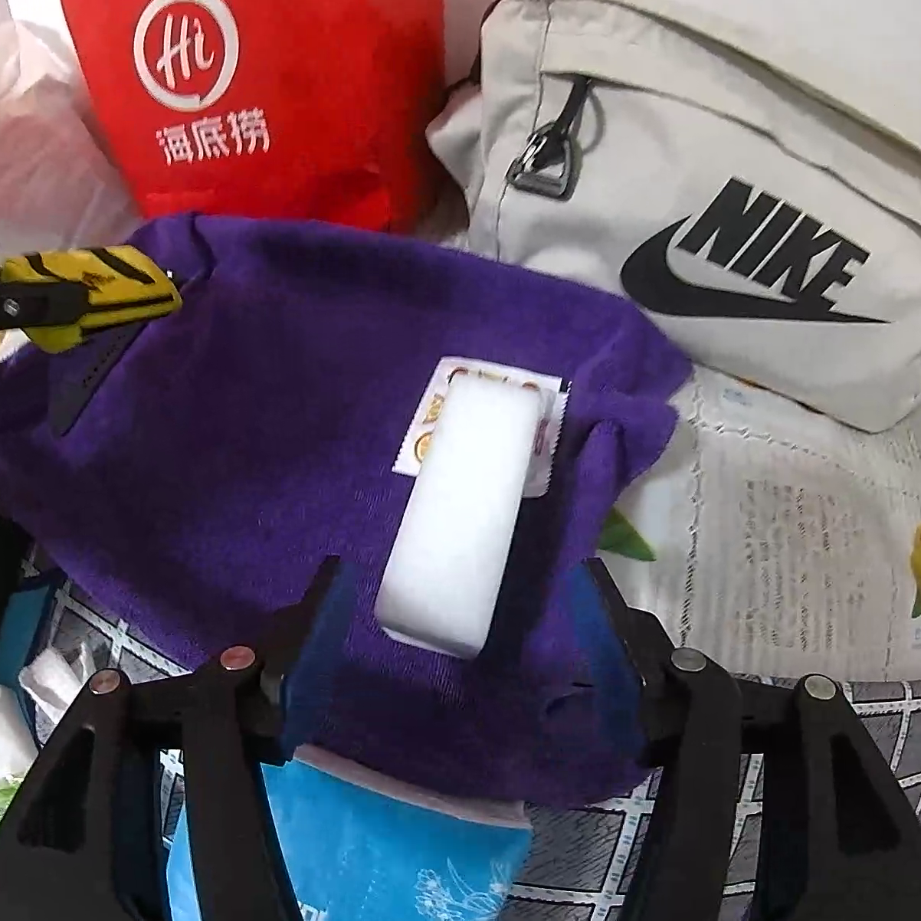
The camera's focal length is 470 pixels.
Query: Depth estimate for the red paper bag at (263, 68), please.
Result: Around 0.169 metres.
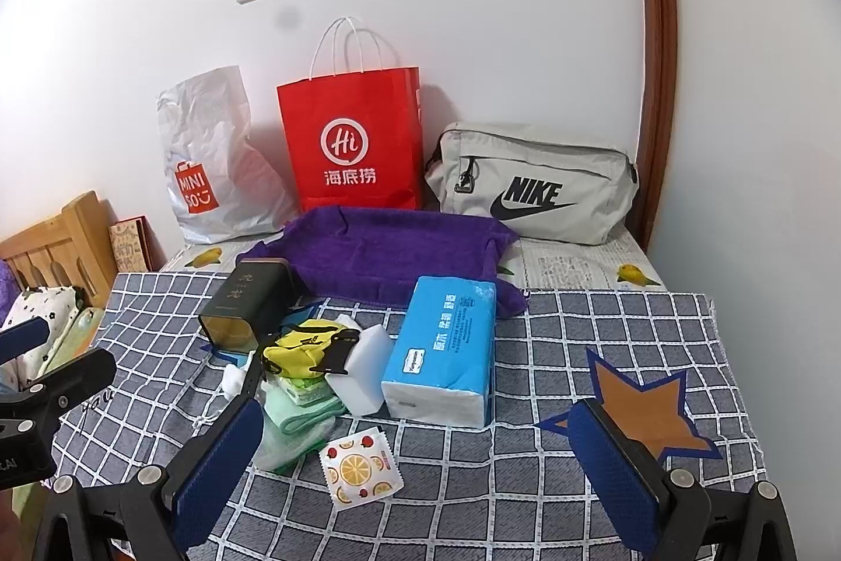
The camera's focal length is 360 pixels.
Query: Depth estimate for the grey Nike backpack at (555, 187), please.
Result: Around 0.533 metres.
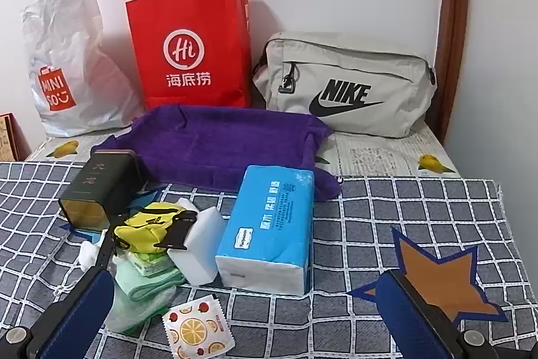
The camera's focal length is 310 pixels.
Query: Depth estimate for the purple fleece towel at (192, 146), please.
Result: Around 0.553 metres.
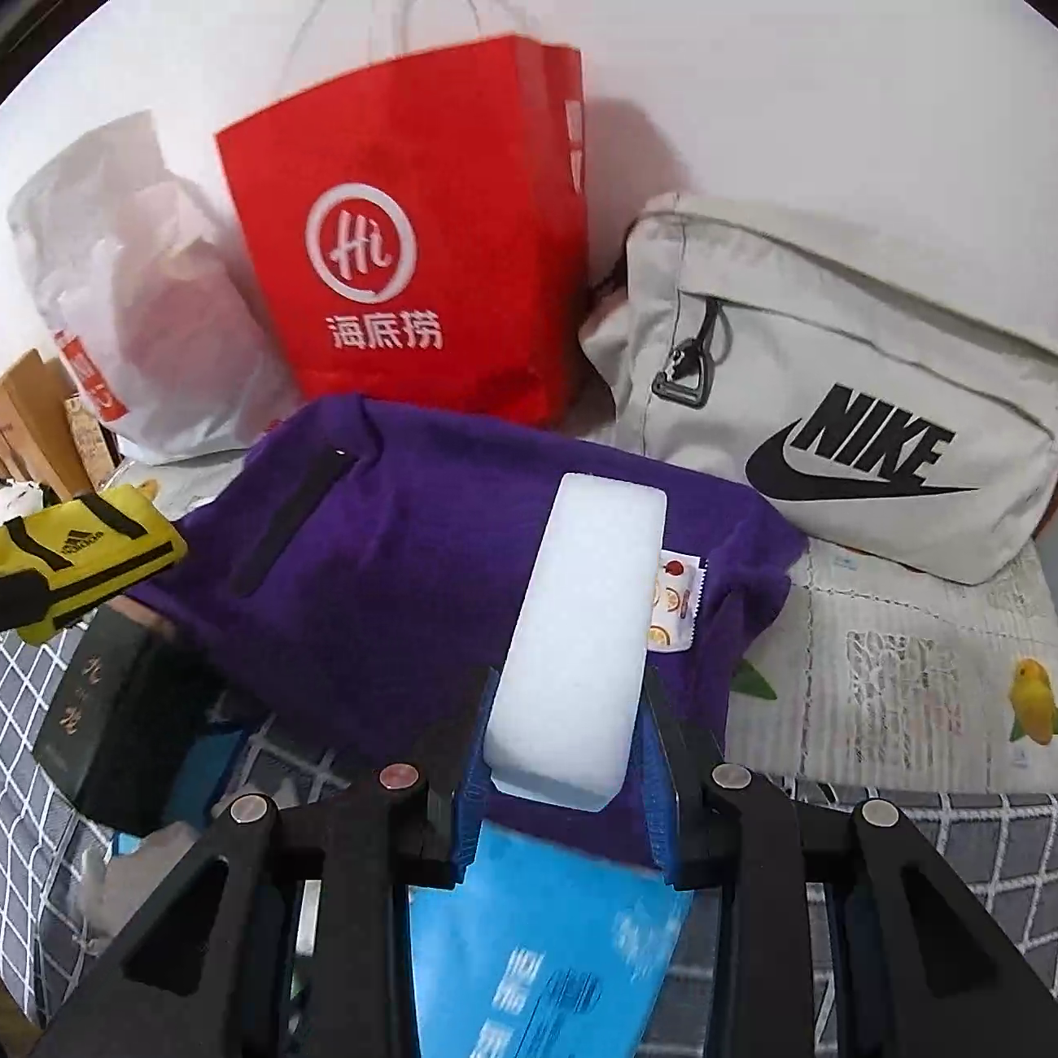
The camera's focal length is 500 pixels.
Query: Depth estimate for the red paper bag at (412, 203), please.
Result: Around 0.224 metres.
